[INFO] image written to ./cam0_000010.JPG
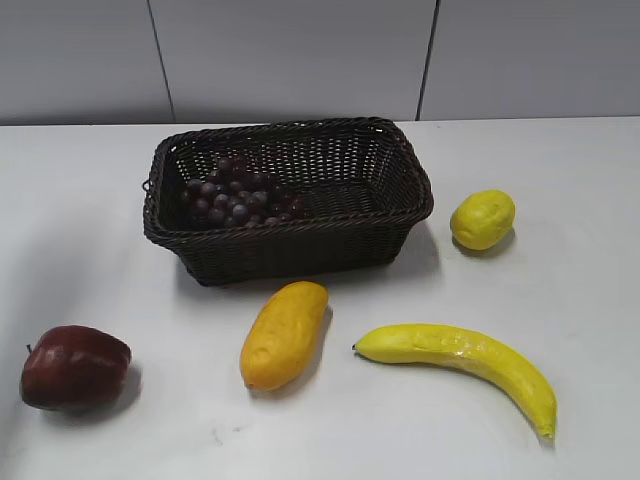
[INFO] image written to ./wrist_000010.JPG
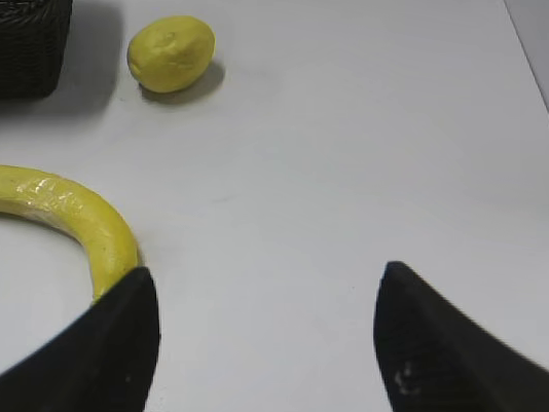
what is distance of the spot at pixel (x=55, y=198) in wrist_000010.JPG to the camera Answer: 37.4 centimeters
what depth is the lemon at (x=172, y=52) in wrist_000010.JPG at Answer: 46.7 centimeters
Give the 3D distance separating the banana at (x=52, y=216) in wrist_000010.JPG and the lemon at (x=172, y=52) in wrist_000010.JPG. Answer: 18.8 centimeters
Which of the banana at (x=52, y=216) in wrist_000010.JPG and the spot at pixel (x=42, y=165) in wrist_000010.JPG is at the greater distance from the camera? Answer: the spot at pixel (x=42, y=165) in wrist_000010.JPG
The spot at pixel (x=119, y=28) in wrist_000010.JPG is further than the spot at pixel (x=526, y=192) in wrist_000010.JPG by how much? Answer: 13.0 centimeters
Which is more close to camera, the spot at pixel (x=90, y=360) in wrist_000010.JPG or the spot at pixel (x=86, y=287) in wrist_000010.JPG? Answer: the spot at pixel (x=90, y=360) in wrist_000010.JPG
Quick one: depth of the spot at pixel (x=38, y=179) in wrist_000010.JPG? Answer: 38.4 centimeters
